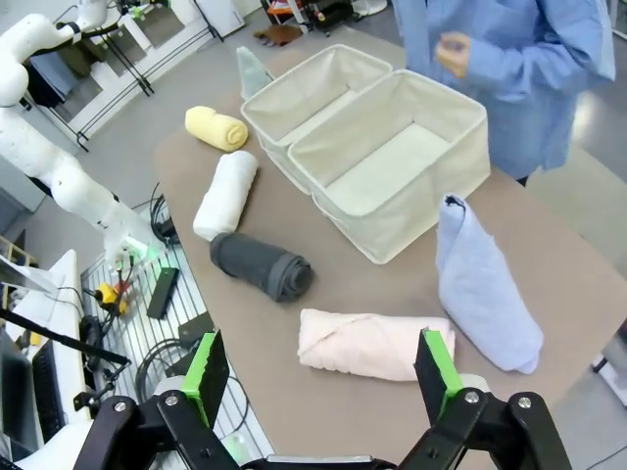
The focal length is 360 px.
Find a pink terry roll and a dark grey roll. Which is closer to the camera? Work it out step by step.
Pink terry roll: at (370, 345), depth: about 44.5 cm
Dark grey roll: at (281, 273), depth: about 55.5 cm
Comparison: 44.5 < 55.5
Answer: pink terry roll
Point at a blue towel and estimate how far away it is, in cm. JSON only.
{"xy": [480, 296], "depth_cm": 40.3}
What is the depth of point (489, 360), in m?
0.45
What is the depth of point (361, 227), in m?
0.50
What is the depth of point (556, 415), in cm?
93.1
